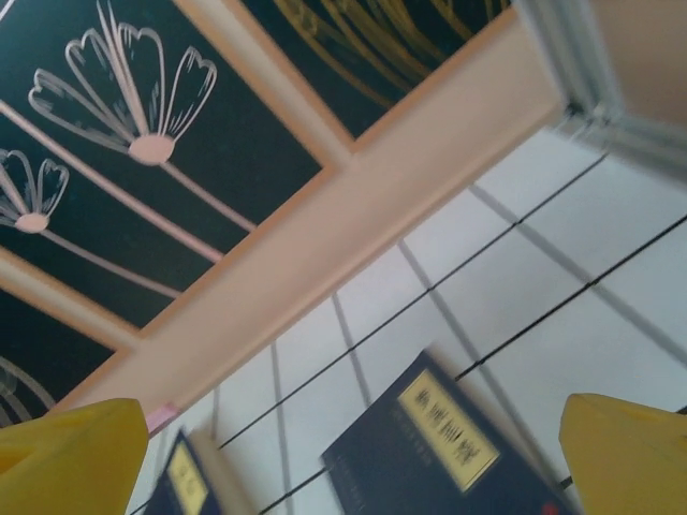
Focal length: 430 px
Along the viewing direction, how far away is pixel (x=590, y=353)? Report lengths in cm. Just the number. 27.7
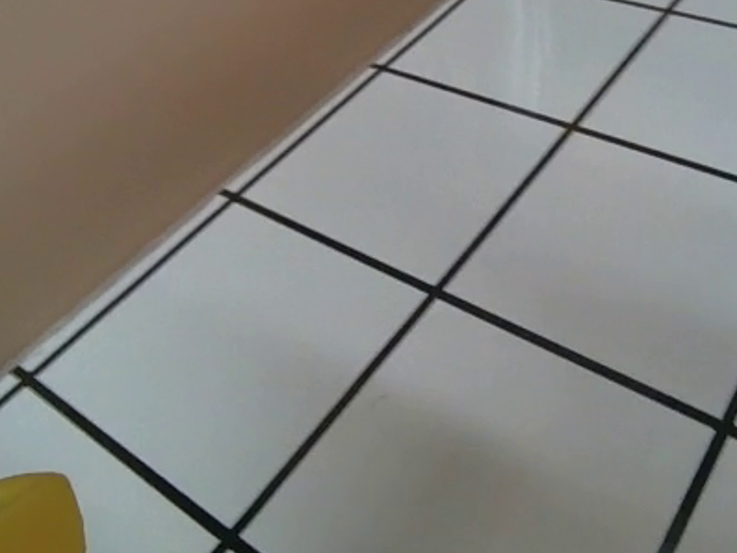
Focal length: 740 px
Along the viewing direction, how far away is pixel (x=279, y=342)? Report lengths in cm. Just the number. 24.8
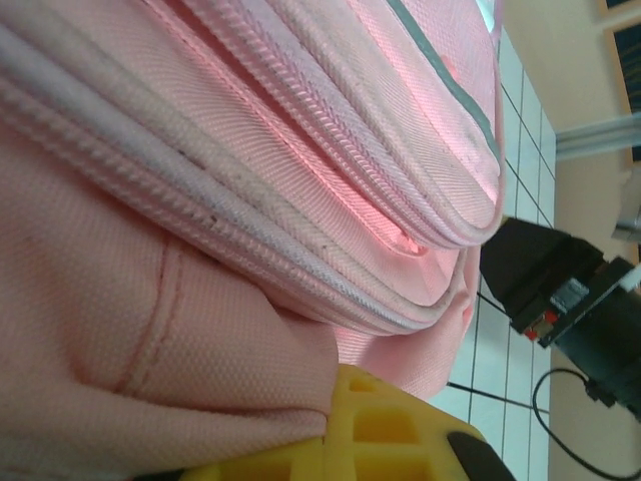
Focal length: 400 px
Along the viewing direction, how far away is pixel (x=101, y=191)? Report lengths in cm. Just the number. 5.8
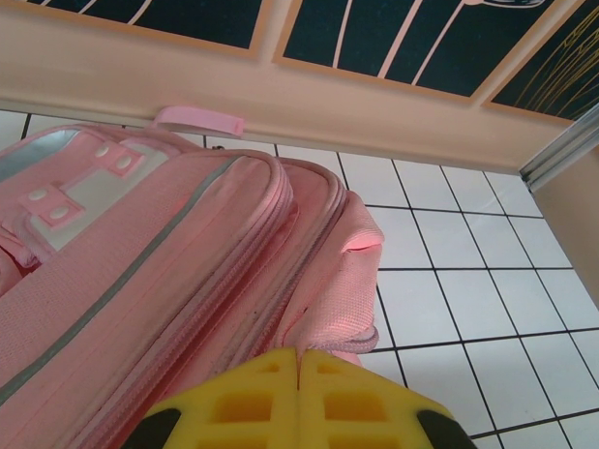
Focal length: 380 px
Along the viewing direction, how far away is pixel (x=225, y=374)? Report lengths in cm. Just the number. 7.7
